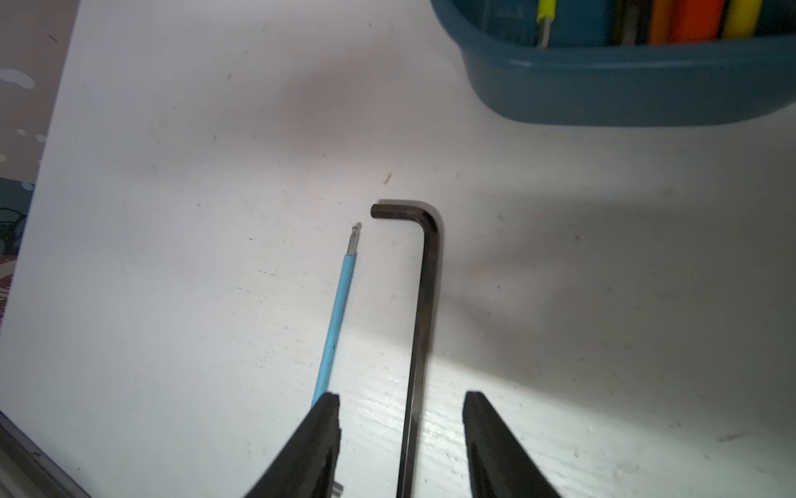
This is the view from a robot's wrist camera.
forward distance from the jaw tips along the gripper's axis to the black L-shaped hex key seen at (425, 281) (cm) ... 6.7
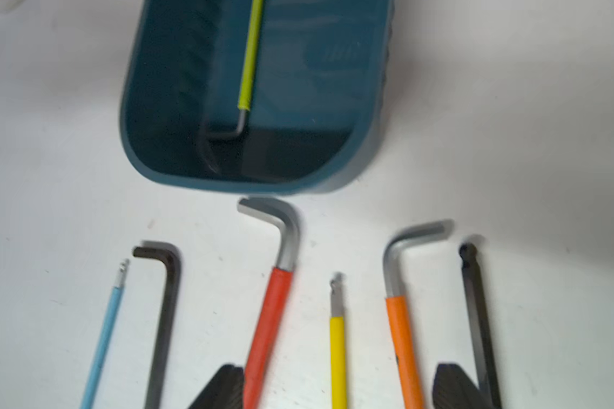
forward distance from the jaw tips along the gripper's axis to the lime-green hex key seen at (253, 34) (cm) ... 23.0
